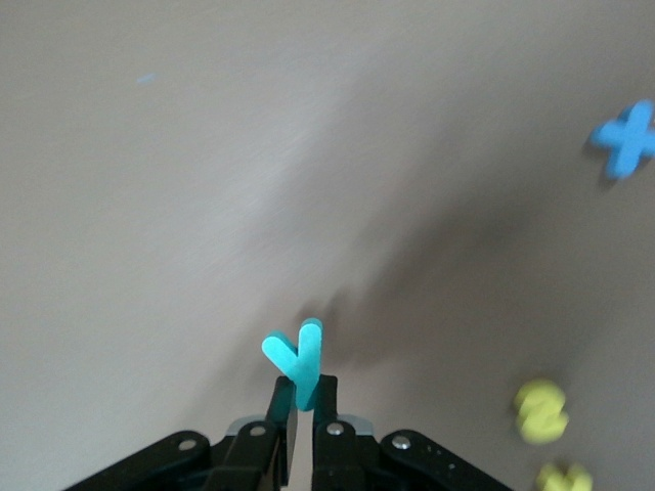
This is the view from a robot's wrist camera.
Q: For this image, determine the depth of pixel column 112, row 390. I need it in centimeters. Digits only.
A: 20.6
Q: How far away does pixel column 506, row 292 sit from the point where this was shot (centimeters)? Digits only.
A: 18.7
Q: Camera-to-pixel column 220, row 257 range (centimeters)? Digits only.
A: 19.2
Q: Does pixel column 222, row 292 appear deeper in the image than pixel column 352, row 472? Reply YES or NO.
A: YES.
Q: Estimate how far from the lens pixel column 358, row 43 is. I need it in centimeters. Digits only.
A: 17.4
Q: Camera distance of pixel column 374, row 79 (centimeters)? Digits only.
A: 17.6
